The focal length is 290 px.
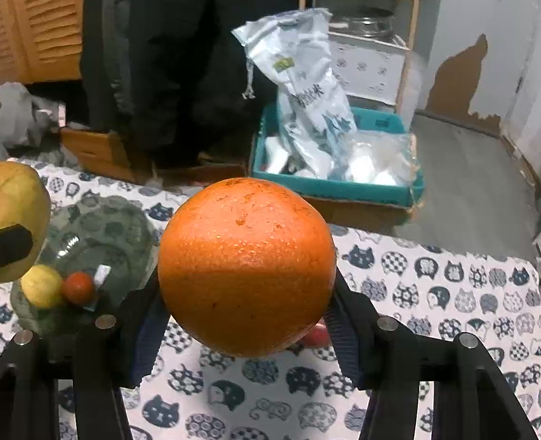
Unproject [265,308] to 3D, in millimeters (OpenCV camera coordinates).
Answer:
(-1, 25, 82)

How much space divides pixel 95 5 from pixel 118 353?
2.396 feet

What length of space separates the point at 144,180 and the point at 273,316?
102.6cm

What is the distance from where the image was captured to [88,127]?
2.933 feet

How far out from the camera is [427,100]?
1.416m

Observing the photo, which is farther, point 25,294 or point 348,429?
point 25,294

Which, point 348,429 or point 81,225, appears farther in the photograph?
point 81,225

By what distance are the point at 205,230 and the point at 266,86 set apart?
0.608 m

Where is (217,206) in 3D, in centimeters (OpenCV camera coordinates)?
(-1.6, -0.4, 9.0)

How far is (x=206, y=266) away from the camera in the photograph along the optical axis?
0.083m

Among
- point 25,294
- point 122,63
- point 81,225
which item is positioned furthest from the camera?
point 122,63

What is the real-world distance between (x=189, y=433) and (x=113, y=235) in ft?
1.031

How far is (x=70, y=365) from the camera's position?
0.057 metres

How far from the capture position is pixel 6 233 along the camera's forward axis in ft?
0.334

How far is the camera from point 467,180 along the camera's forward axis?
113.2 cm

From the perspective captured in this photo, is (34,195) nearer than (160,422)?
Yes

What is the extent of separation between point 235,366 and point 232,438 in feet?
0.288

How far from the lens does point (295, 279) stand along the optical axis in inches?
3.28

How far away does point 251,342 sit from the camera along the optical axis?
8.6 centimetres

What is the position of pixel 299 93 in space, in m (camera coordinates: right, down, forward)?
(0.059, -0.239, 0.521)

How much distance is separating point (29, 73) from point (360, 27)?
1.097 meters

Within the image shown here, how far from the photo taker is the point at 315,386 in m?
0.302

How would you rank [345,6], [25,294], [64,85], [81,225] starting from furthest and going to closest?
[64,85] > [345,6] > [81,225] > [25,294]
